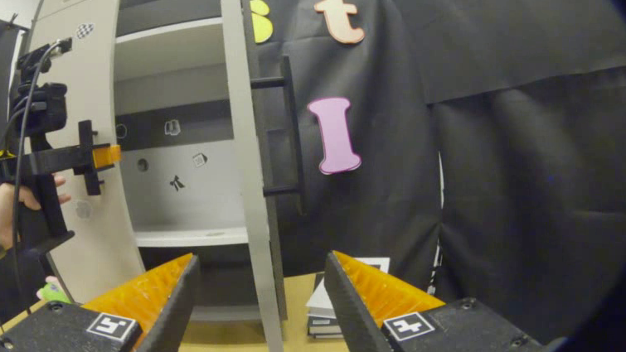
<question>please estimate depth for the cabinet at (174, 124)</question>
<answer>roughly 25.4 cm</answer>
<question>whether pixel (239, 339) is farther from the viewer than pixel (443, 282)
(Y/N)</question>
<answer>N</answer>
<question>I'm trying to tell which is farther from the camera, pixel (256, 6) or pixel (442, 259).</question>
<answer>pixel (442, 259)</answer>
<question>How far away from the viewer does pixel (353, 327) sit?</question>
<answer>roughly 9.5 cm</answer>
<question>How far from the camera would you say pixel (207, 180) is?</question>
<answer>roughly 27.1 cm</answer>
